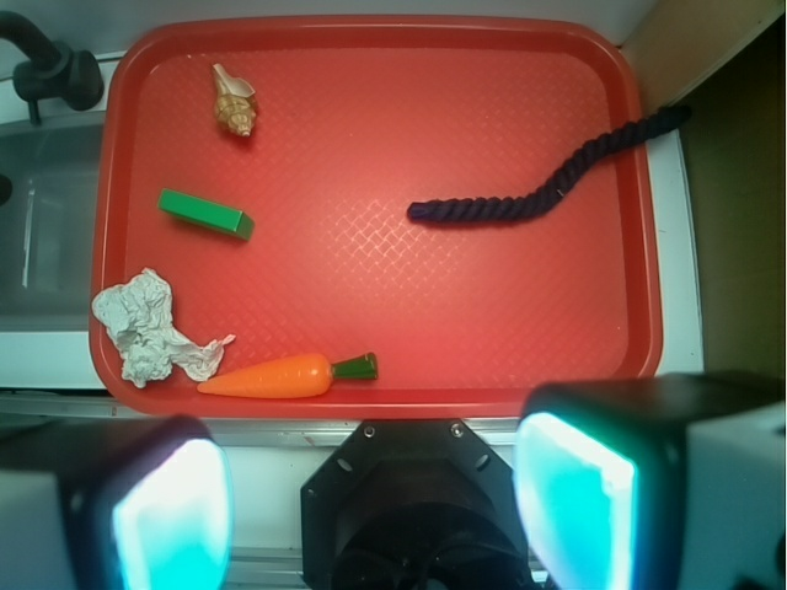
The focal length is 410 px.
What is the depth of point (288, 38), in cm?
30.7
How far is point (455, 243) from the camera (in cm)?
29.8
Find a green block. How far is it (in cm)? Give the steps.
Location: (205, 213)
Edge pixels: (159, 199), (252, 228)
Size in pixels = sqrt((252 - 159)^2 + (228 - 199)^2) = 97 px
Real size ≈ 6.6 cm
Distance from the camera = focal length * real size / size in pixels = 410 * 6.6 / 97 = 27.9 cm
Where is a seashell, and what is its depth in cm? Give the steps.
Location: (233, 101)
Edge pixels: (217, 101), (253, 98)
Size in pixels = sqrt((253 - 217)^2 + (101 - 98)^2) = 36 px
Real size ≈ 2.6 cm
Distance from the camera = focal length * real size / size in pixels = 410 * 2.6 / 36 = 29.6 cm
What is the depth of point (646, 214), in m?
0.290
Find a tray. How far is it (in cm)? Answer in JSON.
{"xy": [369, 402], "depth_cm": 27.8}
